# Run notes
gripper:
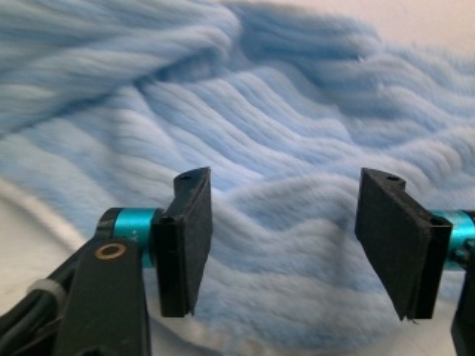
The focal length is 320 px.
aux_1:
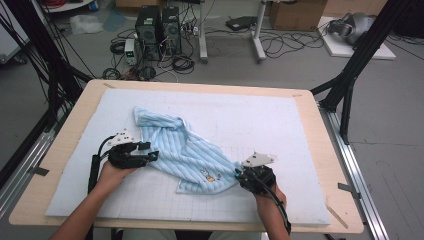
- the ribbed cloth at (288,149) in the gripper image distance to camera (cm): 16.7
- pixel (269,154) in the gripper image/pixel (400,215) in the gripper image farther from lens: pixel (269,154) in the gripper image
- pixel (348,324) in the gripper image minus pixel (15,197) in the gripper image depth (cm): -4.2
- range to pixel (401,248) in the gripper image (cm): 7.9
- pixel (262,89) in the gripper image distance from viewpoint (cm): 18.5
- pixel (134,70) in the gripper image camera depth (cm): 16.4
